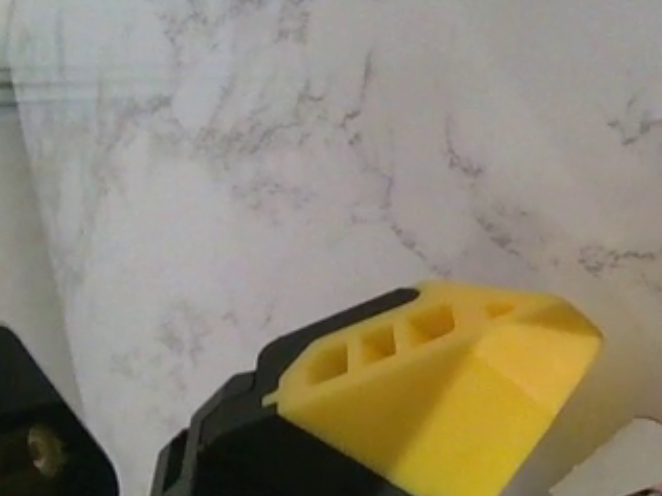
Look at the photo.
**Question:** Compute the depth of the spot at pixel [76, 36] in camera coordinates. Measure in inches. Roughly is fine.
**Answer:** 22 in

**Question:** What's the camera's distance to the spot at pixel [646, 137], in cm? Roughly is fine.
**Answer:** 16 cm

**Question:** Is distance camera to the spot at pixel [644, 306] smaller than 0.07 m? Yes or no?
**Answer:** no

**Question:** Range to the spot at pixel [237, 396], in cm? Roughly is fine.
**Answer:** 18 cm

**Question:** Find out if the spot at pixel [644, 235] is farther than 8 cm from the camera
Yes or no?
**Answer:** yes

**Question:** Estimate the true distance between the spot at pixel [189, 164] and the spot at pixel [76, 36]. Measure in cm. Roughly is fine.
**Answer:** 21 cm

